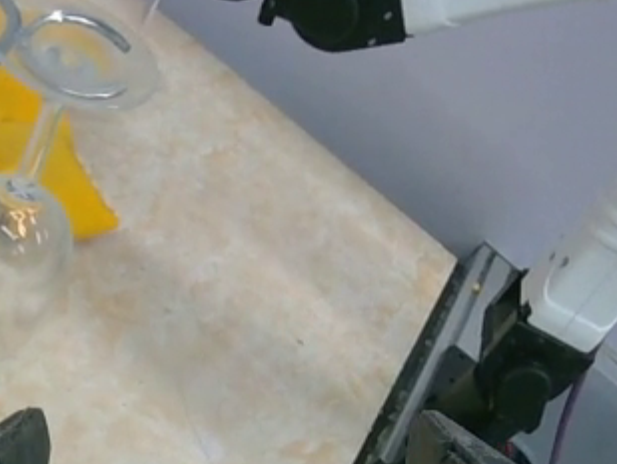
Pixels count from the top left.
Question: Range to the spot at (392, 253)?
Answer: About 80.1 cm.

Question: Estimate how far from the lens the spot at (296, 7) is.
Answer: About 44.9 cm.

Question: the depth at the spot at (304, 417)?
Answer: About 57.6 cm.

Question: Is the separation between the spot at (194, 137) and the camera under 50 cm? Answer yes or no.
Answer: No.

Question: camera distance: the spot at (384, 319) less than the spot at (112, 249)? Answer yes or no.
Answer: No.

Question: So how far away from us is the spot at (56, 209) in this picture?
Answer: About 36.3 cm.

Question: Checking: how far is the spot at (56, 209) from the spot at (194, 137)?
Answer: About 39.0 cm.

